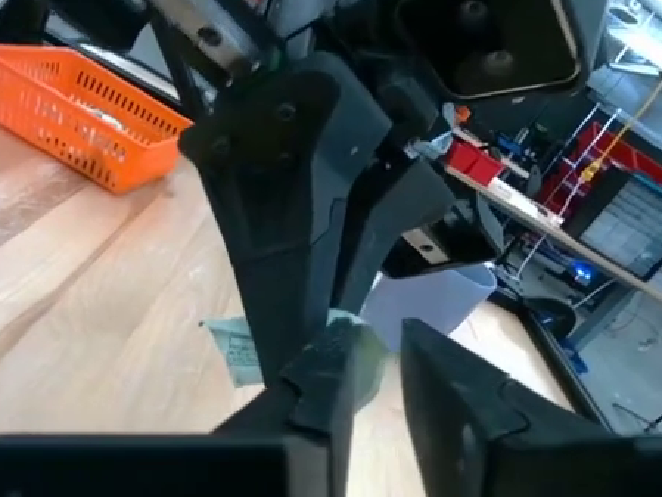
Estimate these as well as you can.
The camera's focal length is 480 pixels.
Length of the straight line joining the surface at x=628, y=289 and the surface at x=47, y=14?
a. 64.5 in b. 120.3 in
b
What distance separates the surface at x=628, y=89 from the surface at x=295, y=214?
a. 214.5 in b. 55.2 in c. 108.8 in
a
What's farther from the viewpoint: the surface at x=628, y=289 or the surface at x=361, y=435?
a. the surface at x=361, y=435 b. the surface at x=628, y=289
b
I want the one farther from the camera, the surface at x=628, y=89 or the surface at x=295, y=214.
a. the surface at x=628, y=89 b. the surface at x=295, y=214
a
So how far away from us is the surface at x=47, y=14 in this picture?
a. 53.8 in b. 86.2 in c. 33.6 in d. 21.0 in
d
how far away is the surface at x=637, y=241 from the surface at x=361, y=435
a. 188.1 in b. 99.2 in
b
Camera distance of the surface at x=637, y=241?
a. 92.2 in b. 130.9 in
a
